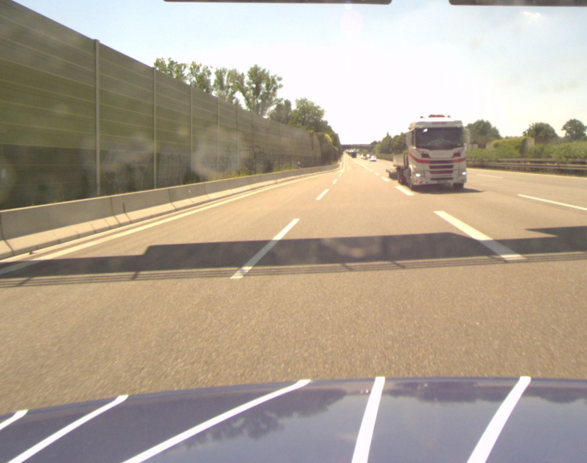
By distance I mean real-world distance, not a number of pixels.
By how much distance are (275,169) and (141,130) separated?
64.0 ft

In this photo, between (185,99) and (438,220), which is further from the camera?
(185,99)

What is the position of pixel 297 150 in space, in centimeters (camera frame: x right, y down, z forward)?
(84, -893, 4722)

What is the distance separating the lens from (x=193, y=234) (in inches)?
446

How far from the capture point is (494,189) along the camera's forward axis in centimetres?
1859

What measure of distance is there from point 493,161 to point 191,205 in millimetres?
34395

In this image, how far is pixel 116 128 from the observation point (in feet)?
53.3

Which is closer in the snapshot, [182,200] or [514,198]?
[514,198]

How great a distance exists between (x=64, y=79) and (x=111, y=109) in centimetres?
245

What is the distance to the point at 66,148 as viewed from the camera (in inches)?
544

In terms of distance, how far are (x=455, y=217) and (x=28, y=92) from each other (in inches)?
456

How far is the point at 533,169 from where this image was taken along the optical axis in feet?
106

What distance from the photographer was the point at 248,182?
26.0m

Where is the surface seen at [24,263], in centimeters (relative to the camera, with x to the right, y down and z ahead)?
(-477, 48, 932)

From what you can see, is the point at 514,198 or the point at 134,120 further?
the point at 134,120

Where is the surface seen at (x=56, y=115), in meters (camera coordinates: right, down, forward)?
(-6.40, -3.36, 13.28)

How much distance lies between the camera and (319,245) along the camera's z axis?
28.7 feet

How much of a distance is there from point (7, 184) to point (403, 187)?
56.8 ft

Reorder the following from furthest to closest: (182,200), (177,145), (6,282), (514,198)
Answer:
1. (177,145)
2. (182,200)
3. (514,198)
4. (6,282)

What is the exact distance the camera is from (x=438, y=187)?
2147 cm

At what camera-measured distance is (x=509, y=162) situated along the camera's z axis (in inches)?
1459

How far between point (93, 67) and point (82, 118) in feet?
5.81

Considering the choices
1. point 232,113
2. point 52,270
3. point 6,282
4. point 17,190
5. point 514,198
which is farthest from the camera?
point 232,113
